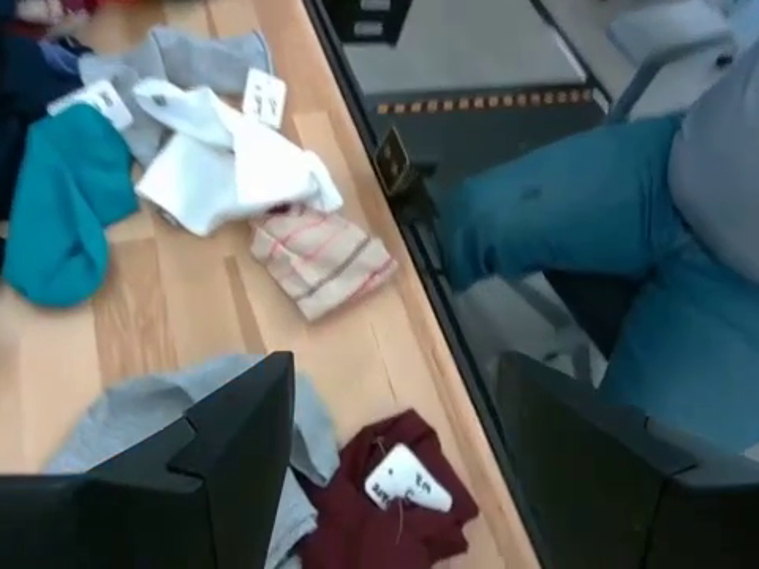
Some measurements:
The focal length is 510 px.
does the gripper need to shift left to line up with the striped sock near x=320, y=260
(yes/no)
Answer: Yes.
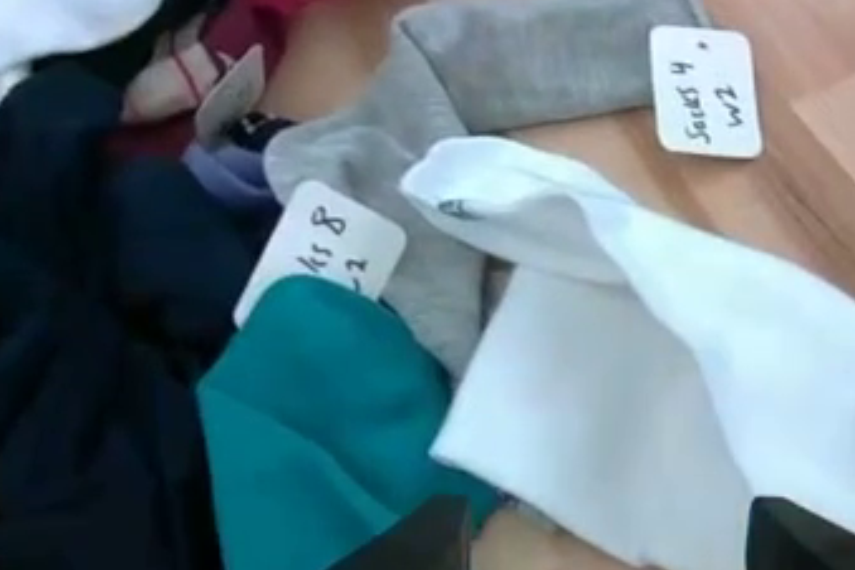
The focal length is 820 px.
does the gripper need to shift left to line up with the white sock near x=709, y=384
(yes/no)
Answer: No.
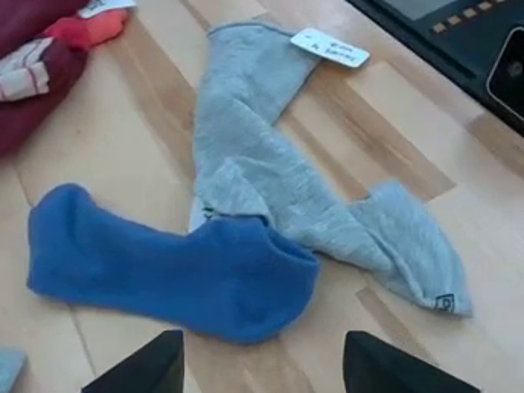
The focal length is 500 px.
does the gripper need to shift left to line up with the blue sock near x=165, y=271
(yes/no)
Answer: Yes.
